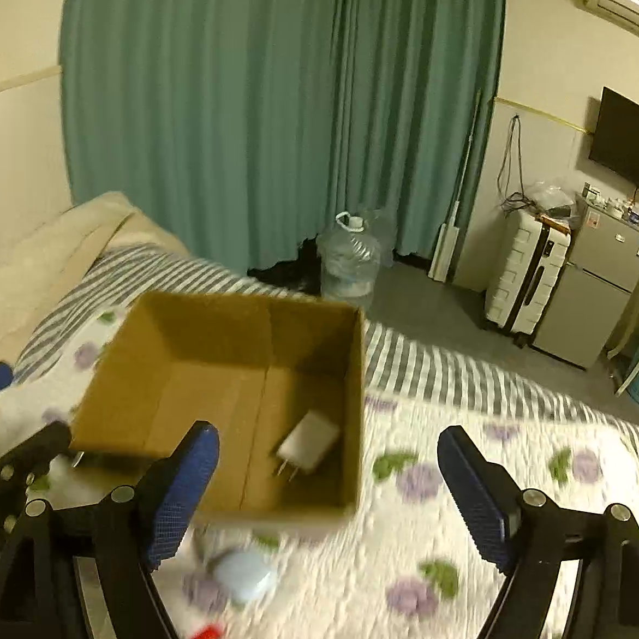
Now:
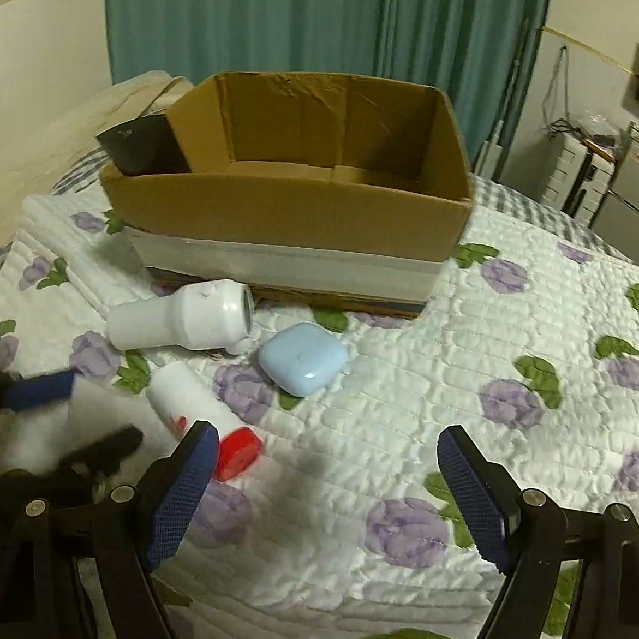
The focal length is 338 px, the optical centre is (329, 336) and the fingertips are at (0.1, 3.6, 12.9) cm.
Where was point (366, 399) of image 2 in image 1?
[293, 605]
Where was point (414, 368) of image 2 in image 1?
[331, 578]
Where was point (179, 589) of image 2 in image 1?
out of view
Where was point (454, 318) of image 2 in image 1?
[367, 533]
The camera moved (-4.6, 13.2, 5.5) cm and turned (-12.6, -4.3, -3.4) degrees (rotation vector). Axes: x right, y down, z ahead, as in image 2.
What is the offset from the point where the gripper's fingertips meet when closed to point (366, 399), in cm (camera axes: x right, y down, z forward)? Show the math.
Same point in image 1: (293, 605)
Lens distortion: too large to triangulate
Depth: about 20.8 cm
Right of the camera = (x - centre x) * depth / focal length = (366 - 329) * 20.8 / 338 = 2.3 cm
Down from the camera = (y - centre y) * depth / focal length = (399 - 336) * 20.8 / 338 = 3.9 cm
Offset = (right, down, depth) - fingertips = (2.3, 3.9, 20.8) - (0.1, 3.6, 12.9) = (2.2, 0.3, 7.9) cm
Would the fingertips close on that exact spot? no
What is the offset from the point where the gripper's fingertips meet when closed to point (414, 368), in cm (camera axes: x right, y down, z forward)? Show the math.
Same point in image 1: (331, 578)
Lens distortion: too large to triangulate
Depth: about 22.2 cm
Right of the camera: about 5.7 cm
Down from the camera: about 2.2 cm
Offset = (right, down, depth) - fingertips = (5.7, 2.2, 22.2) - (0.1, 3.6, 12.9) = (5.6, -1.4, 9.3) cm
Would the fingertips close on that exact spot? no
